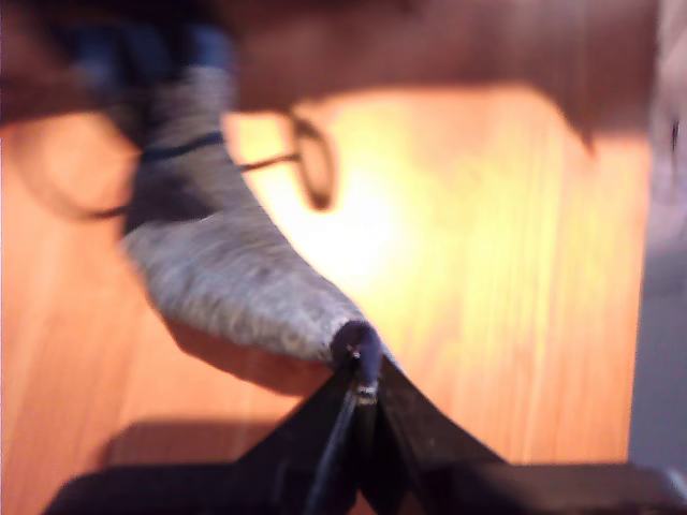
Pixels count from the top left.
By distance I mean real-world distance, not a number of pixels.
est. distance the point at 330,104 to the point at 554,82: 118 millimetres
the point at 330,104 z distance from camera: 234 millimetres
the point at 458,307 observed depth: 229 millimetres
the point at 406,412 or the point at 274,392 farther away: The point at 274,392
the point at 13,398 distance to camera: 198 millimetres
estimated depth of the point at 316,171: 228 millimetres
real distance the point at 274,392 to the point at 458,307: 93 millimetres
